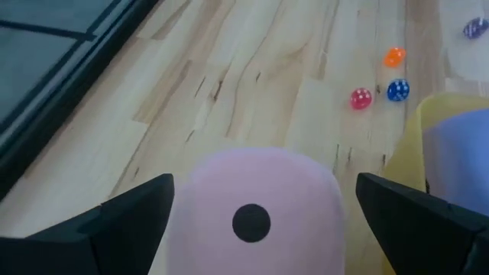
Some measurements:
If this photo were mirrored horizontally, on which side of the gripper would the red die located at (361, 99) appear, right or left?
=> Left.
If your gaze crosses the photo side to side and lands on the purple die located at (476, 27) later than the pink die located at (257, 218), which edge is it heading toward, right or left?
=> Right.
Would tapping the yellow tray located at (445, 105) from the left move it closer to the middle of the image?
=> No.
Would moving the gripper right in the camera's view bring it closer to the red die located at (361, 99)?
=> Yes.
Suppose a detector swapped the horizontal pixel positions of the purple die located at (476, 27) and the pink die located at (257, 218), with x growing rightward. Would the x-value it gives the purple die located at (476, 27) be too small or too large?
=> Too small.
